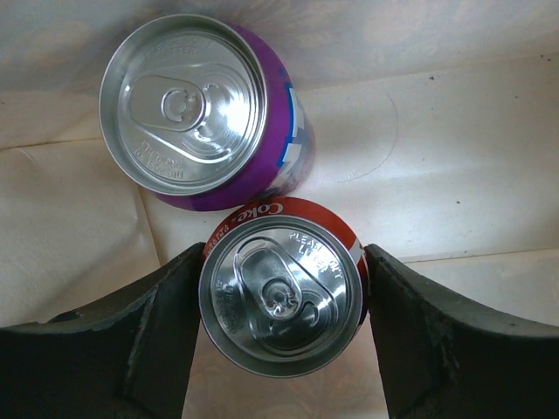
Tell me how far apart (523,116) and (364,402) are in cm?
21.7

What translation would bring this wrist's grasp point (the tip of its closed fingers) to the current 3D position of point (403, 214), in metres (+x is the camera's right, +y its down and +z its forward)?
(0.073, -0.016, 0.062)

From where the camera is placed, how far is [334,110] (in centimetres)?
20.2

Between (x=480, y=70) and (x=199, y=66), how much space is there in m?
0.162

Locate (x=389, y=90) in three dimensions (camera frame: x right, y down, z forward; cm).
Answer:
(6.0, -6.9, 19.5)

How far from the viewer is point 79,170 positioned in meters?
0.181

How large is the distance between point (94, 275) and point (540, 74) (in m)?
0.260

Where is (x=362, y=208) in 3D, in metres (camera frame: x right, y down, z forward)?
(0.049, -0.001, 0.214)

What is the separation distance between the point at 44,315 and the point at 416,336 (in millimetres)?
149

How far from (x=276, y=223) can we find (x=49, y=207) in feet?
0.380

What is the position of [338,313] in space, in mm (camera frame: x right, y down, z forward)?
(19, 35, 116)

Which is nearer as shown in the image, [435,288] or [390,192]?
[435,288]

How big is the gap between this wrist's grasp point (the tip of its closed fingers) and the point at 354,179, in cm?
8.3

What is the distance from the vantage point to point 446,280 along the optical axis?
211mm

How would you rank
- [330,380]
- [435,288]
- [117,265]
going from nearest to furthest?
[435,288], [117,265], [330,380]

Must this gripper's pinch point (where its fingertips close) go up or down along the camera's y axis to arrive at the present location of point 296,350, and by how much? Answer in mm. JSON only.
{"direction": "down", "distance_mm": 30}

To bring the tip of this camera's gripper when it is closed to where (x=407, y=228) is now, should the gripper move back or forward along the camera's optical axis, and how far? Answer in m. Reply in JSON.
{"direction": "forward", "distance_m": 0.064}

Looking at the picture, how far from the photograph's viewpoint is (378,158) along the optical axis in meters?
0.205

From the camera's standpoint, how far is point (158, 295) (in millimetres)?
99

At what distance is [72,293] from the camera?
161 millimetres

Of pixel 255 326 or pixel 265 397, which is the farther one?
pixel 265 397

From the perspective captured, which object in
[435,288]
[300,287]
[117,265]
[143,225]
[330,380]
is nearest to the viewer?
[435,288]

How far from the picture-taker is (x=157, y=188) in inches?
4.15

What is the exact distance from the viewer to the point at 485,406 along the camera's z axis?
0.066m

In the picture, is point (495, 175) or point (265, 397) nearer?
point (495, 175)

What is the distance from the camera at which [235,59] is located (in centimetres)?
9.9

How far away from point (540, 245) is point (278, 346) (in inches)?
7.09
